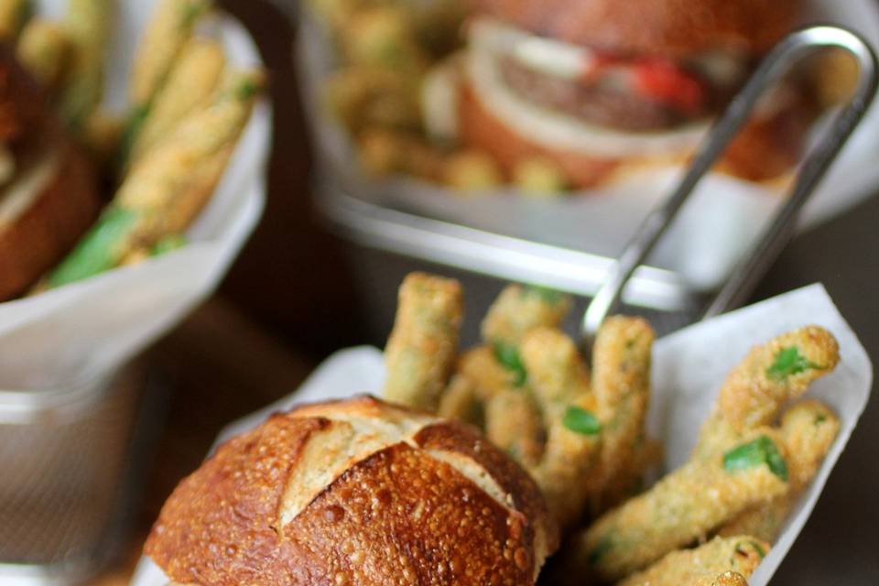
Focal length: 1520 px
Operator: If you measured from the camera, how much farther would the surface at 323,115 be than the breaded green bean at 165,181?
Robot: Approximately 112 millimeters.
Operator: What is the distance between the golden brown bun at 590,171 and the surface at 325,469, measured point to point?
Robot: Approximately 188 millimeters.
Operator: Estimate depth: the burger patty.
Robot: Approximately 439 millimeters.
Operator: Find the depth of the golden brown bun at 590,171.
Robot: Approximately 441 millimeters.
